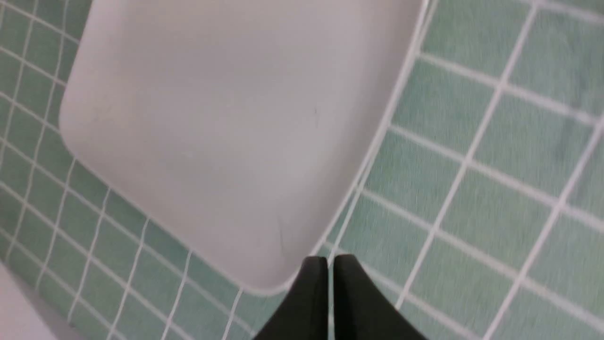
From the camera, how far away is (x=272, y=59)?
0.925 feet

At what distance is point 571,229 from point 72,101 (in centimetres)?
37.2

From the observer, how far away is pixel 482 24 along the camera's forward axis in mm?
233

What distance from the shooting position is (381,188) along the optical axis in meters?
0.261

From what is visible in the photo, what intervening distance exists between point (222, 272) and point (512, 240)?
0.190 meters

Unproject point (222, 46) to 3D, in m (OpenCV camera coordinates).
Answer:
(-0.063, -0.092, 0.302)

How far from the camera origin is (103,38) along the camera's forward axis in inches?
13.56

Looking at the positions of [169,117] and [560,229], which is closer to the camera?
[560,229]

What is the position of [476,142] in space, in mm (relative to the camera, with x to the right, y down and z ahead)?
(91, -19, 236)

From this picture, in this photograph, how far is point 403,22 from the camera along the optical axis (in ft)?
0.759

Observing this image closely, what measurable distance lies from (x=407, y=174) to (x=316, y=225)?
63 millimetres

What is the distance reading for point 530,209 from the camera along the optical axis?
22.6cm

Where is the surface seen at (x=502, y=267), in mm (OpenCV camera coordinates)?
(104, 49, 233)

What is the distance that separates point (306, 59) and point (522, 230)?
0.159m

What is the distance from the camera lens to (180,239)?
0.319 metres

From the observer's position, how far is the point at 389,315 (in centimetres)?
8.4

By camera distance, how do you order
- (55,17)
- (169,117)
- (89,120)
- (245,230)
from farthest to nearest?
(55,17) → (89,120) → (169,117) → (245,230)

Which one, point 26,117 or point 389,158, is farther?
point 26,117

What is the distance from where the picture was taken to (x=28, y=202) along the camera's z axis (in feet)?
1.404

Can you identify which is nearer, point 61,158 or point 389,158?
point 389,158

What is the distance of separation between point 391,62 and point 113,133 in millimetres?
237

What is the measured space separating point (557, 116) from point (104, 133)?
32.4cm

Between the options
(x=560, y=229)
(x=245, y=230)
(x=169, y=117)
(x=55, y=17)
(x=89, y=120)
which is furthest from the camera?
(x=55, y=17)
